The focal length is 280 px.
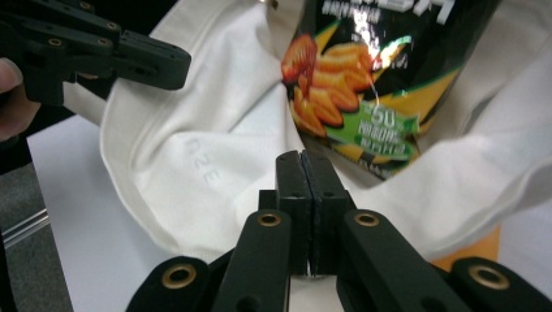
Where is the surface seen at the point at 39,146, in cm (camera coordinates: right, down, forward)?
(-25.1, -1.0, 29.9)

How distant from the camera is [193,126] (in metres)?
0.212

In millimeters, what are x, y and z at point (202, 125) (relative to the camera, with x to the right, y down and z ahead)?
(-55, -23, 214)

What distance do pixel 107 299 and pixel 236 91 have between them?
167 mm

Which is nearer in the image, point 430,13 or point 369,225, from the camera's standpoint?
point 369,225

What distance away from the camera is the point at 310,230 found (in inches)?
3.16

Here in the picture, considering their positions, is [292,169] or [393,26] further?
[393,26]

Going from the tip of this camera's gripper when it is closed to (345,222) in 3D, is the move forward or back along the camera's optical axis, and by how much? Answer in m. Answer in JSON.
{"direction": "back", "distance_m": 0.045}

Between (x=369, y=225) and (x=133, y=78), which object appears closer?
(x=369, y=225)

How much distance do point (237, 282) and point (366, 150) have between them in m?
0.159

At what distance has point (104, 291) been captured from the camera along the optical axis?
0.607 ft

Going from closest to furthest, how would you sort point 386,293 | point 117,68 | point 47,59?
point 386,293 → point 47,59 → point 117,68

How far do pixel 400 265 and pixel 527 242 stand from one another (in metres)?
0.182

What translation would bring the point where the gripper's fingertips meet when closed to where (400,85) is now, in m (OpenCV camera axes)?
(0.066, -0.049, 0.057)

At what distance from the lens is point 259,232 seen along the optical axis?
0.064 m

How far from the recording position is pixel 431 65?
0.162m

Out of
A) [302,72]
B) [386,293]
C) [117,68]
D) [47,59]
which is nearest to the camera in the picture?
[386,293]

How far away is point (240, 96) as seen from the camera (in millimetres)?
217

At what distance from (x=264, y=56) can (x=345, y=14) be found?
2.78 inches

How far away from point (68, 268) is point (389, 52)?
10.20 inches

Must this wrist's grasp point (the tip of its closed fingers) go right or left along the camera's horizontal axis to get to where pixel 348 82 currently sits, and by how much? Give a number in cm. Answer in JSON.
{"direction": "right", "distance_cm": 3.8}

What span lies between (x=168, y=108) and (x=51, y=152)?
174 mm

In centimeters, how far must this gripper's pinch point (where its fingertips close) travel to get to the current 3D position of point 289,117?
10.6

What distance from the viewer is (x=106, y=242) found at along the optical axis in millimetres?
209

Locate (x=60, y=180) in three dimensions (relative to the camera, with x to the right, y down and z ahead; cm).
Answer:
(-19.9, 2.3, 26.0)

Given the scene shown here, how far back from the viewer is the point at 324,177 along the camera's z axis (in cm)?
8.7

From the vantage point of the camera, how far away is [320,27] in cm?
18.5
